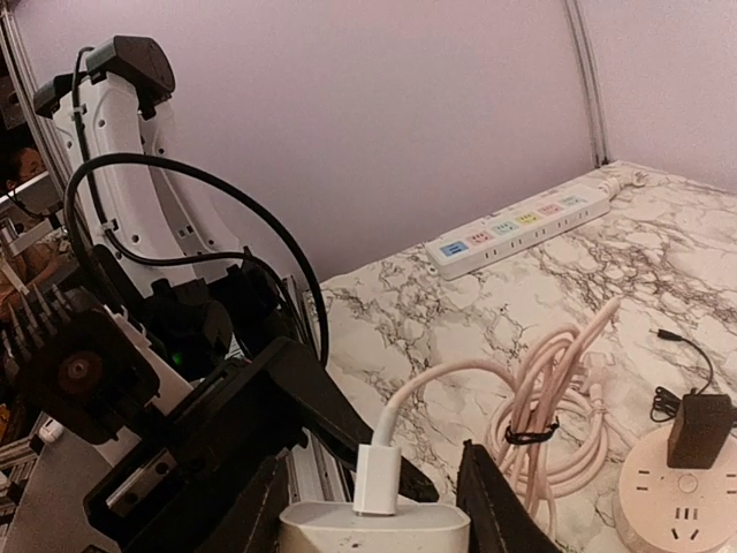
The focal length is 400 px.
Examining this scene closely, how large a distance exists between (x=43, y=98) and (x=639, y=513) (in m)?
0.52

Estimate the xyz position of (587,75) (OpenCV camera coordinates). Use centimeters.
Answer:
(49.3, -42.6, 68.7)

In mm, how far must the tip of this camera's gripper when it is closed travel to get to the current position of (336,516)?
18

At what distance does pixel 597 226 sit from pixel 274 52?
57.4 centimetres

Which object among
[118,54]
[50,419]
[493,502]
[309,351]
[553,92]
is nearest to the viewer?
[493,502]

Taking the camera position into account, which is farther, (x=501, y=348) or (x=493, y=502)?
(x=501, y=348)

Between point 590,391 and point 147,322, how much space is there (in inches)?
13.08

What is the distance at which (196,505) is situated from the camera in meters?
0.14

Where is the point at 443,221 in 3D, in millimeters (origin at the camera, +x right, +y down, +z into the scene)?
(164, -100, 754)

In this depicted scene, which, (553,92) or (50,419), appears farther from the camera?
(553,92)

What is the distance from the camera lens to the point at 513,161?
2.433 ft

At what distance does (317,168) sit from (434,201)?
0.23m

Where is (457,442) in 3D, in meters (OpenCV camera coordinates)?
(0.083, 0.144, 0.310)

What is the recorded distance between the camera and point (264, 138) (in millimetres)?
623

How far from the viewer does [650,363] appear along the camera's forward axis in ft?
0.96

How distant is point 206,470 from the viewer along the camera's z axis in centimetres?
13.9

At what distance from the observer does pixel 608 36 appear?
586mm

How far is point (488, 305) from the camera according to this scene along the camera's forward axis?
1.505ft

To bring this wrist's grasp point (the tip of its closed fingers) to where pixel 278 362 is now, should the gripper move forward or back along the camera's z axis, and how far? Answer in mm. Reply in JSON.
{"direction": "forward", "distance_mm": 60}

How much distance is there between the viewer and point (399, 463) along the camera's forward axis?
8.4cm

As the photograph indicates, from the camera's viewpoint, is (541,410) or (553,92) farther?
(553,92)

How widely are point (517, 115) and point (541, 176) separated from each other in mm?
145

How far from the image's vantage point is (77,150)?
0.24 m

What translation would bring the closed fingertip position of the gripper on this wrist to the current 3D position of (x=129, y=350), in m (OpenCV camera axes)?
(-0.074, -0.027, 0.016)

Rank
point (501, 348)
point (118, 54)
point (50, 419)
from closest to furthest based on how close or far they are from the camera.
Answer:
1. point (118, 54)
2. point (501, 348)
3. point (50, 419)

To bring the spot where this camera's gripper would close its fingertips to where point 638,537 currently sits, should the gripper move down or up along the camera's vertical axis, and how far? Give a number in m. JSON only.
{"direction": "down", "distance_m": 0.108}

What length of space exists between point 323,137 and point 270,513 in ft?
2.10
